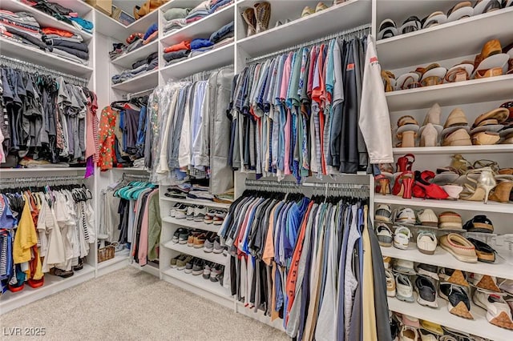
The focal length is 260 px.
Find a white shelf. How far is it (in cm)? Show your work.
Location: (200, 27)
Edge pixels: (162, 44), (232, 13)
Apparent span = √((232 − 162)² + (44 − 13)²) = 77 px
True span ≈ 60.7 cm
Distance = focal length × true span ÷ apparent span = 260 × 60.7 ÷ 77 = 205.0 cm
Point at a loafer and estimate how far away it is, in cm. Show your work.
Location: (458, 247)
Edge pixels: (442, 236), (477, 259)
Apparent span = √((477 − 442)² + (259 − 236)²) = 42 px
True span ≈ 21.8 cm
Distance = focal length × true span ÷ apparent span = 260 × 21.8 ÷ 42 = 135.0 cm
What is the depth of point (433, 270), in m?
1.467
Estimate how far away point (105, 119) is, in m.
2.483
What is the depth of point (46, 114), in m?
1.984
